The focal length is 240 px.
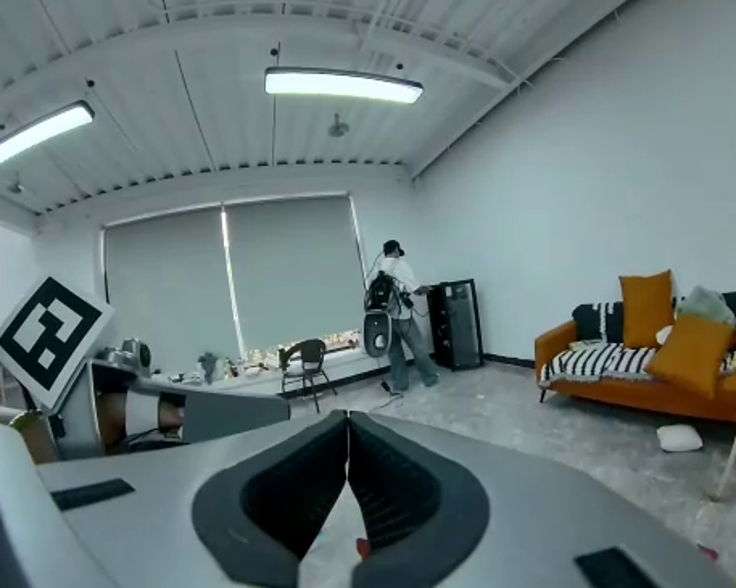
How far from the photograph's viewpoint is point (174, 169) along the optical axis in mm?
2127

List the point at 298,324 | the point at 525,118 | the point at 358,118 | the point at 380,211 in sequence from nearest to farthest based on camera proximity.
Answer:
the point at 525,118, the point at 358,118, the point at 298,324, the point at 380,211

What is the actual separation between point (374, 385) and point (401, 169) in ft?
9.912

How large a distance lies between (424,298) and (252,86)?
9.841 feet

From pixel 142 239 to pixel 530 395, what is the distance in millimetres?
4491

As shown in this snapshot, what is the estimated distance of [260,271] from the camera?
2.807m

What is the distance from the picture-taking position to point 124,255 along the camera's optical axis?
2198 millimetres

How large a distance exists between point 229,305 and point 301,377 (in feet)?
4.060

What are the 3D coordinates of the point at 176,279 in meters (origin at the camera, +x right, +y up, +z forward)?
(-2.329, 0.179, 2.443)

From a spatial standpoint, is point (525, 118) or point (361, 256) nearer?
point (525, 118)

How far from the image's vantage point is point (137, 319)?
2.231 metres

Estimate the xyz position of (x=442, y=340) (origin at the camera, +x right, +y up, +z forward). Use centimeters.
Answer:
(92.3, -57.8, 294.1)

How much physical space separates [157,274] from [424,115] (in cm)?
367.2

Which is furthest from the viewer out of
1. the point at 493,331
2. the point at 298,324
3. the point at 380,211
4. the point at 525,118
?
the point at 380,211

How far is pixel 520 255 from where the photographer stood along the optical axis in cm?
218.7

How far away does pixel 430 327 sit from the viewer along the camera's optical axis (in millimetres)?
3160

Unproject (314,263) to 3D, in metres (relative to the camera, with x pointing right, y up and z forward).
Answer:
(-0.680, 0.395, 3.041)

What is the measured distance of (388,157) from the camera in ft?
10.255

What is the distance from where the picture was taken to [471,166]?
2.522 m

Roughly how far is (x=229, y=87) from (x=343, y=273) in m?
2.362

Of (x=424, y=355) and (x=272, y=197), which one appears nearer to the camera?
(x=424, y=355)

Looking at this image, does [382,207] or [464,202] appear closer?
[464,202]

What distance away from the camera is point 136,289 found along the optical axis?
224.5cm
